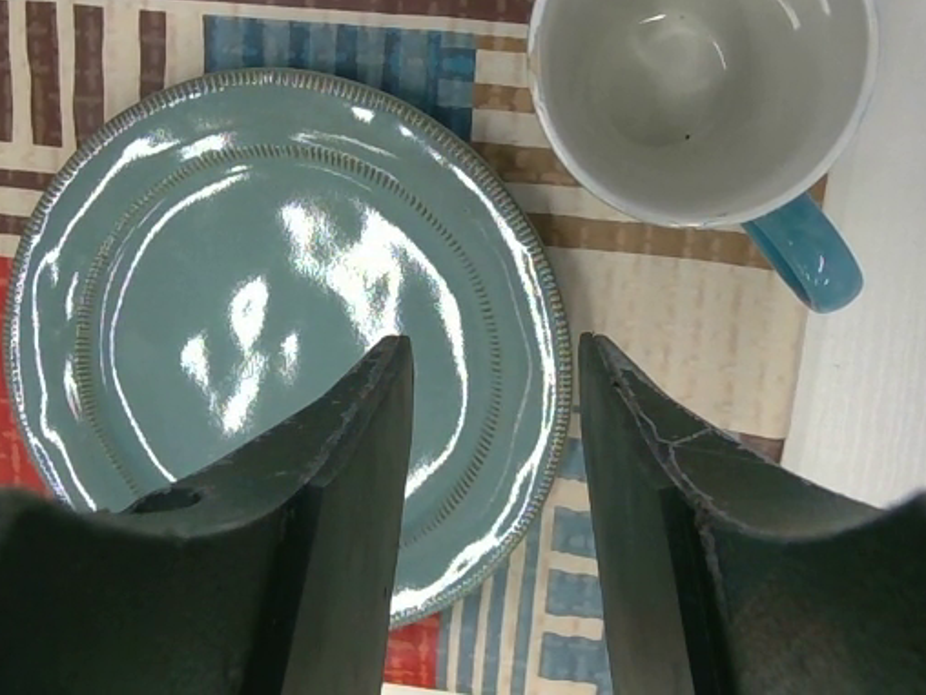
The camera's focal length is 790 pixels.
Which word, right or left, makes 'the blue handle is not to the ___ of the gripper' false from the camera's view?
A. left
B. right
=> B
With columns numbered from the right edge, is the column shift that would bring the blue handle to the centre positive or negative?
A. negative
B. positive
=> B
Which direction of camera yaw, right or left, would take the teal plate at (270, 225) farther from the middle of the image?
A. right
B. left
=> A
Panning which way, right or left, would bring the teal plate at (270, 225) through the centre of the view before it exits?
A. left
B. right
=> A
